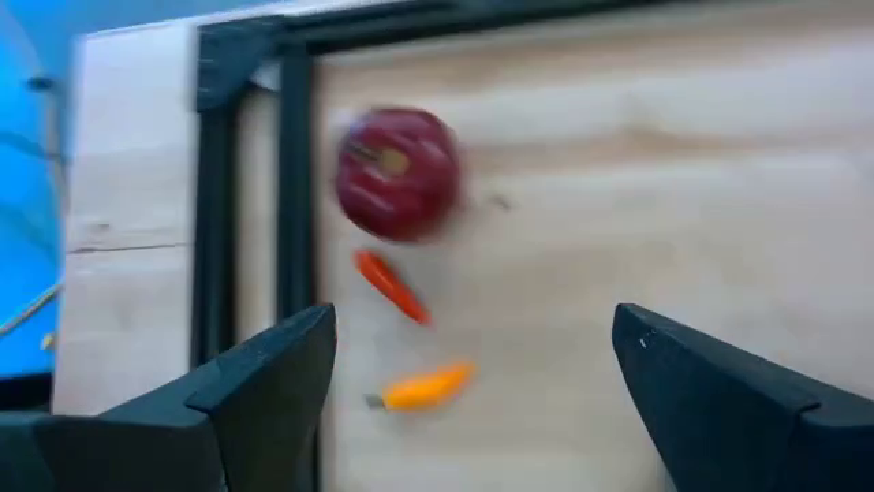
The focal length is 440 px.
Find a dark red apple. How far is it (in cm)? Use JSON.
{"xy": [399, 172], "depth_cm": 20.2}
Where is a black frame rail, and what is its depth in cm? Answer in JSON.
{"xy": [241, 43], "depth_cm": 28.1}
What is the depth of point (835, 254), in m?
0.24
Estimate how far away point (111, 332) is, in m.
0.29
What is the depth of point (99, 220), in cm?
30.5
